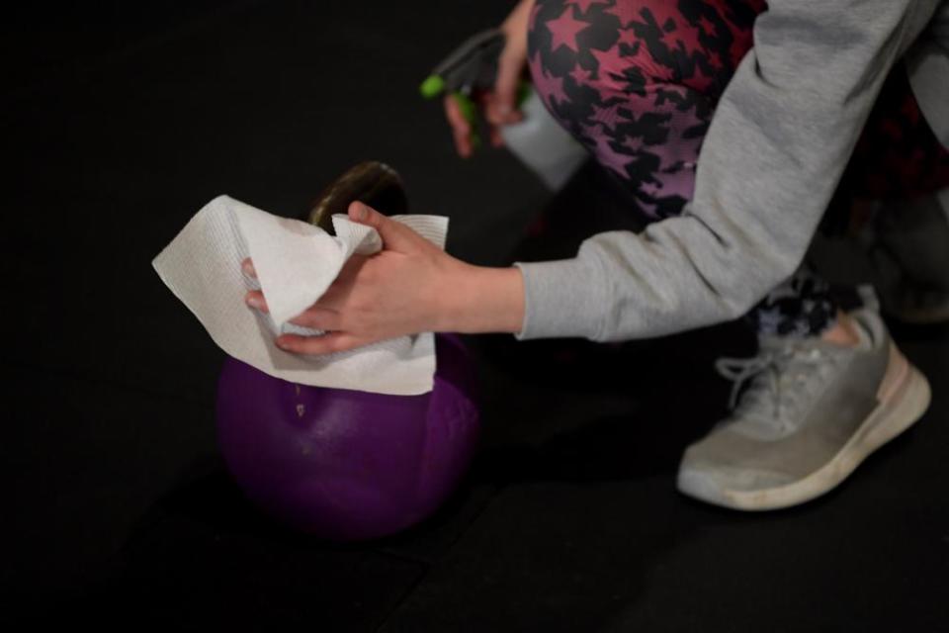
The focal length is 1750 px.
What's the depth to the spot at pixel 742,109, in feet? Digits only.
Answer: 4.4
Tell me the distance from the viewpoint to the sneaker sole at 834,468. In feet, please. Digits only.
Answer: 4.9
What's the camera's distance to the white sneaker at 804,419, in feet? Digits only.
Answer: 5.0
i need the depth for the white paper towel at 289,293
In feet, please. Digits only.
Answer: 4.0
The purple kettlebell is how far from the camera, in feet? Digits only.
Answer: 4.4
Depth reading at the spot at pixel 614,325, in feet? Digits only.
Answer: 4.3
